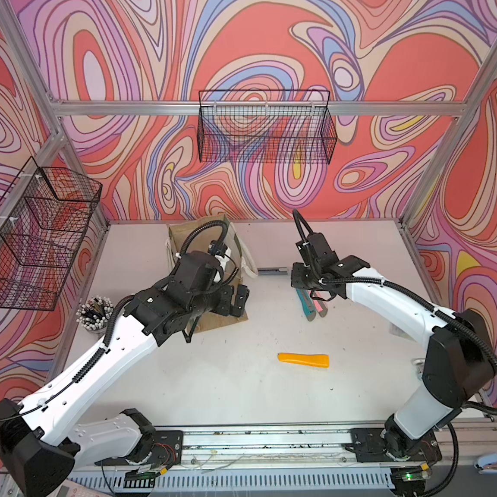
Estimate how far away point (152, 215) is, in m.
1.245
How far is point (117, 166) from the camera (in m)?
1.073
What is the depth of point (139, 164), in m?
1.071
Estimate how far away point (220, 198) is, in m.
1.188
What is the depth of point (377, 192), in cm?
117.4
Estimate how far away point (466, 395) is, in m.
0.456
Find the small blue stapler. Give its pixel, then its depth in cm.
(493, 462), 71.7 cm
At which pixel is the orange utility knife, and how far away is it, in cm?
(309, 360), 88.1 cm
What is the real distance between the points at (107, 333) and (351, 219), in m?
1.063
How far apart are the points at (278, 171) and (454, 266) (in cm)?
64.2
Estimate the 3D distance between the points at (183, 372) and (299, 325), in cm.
36.0
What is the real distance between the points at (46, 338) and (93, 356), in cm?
61.5
